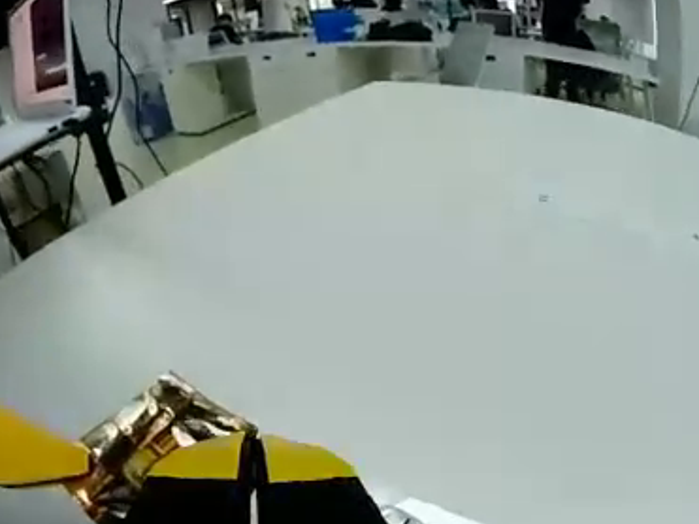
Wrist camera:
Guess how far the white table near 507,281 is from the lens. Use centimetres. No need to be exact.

29

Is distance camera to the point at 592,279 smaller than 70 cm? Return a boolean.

True

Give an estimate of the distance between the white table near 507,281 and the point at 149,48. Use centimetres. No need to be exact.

398

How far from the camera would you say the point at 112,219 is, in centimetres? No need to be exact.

43

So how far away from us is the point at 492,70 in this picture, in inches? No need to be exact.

72

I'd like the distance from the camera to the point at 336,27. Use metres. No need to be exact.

2.34

